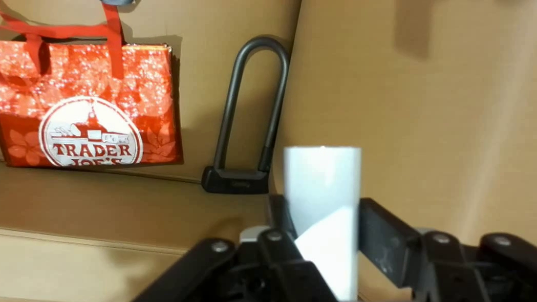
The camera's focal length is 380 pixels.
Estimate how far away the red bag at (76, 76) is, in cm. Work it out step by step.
Physical span ≈ 22.2 cm
Edges: (75, 26), (79, 165)
Span in the image = √((79 − 75)² + (165 − 26)²) = 139 px
Depth = focal length × physical span / span in the image = 380 × 22.2 / 139 = 60.7 cm
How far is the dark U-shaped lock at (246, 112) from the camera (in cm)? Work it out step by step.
Physical span ≈ 28.2 cm
Edges: (233, 193), (259, 37)
Span in the image = √((259 − 233)² + (193 − 37)²) = 158 px
Depth = focal length × physical span / span in the image = 380 × 28.2 / 158 = 67.8 cm
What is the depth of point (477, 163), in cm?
33.4
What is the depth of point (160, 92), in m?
0.604
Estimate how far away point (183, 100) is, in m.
0.643
